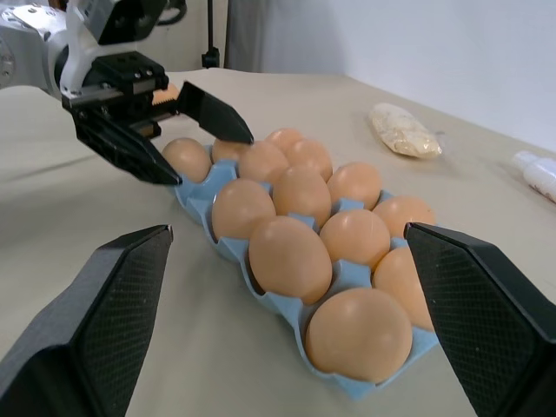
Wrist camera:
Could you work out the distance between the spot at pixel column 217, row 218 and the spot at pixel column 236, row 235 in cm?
Estimated: 1.7 cm.
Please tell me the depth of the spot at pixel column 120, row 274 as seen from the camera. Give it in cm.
Around 6.9 cm.
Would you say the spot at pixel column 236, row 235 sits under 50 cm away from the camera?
Yes.
